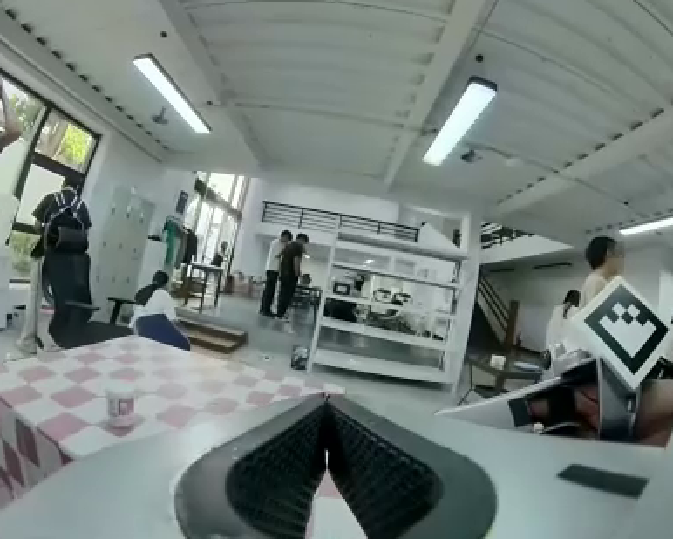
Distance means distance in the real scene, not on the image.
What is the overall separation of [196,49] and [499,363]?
3960 mm

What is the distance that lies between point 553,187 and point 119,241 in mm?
5689

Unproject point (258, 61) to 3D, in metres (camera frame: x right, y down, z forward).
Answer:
(-0.665, -1.826, 1.906)

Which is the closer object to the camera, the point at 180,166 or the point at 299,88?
the point at 299,88

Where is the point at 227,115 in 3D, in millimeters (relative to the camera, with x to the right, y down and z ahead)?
(-1156, -1654, 2465)

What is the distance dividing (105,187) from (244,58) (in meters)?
2.708

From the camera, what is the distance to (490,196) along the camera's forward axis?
3.813 m

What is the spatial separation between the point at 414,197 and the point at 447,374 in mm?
2756

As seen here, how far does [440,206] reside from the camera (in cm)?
399.2

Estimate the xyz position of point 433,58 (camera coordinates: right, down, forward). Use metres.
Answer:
(0.728, -1.567, 1.595)

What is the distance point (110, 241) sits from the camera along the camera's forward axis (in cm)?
270.6

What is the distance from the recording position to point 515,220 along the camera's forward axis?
13.047 feet

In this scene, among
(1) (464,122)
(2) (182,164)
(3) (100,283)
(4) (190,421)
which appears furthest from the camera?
(2) (182,164)

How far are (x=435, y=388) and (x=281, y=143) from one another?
4030 mm

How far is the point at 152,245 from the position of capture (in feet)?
11.742

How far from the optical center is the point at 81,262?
5.013ft

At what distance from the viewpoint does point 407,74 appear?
1.849 meters

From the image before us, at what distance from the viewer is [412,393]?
3096 mm

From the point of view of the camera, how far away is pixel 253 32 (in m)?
1.569

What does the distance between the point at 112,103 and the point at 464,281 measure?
558.5 centimetres

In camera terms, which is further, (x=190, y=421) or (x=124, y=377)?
(x=124, y=377)

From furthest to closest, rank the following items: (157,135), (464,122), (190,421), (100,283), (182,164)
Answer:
(182,164), (157,135), (100,283), (464,122), (190,421)

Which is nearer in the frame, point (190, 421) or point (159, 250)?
point (190, 421)
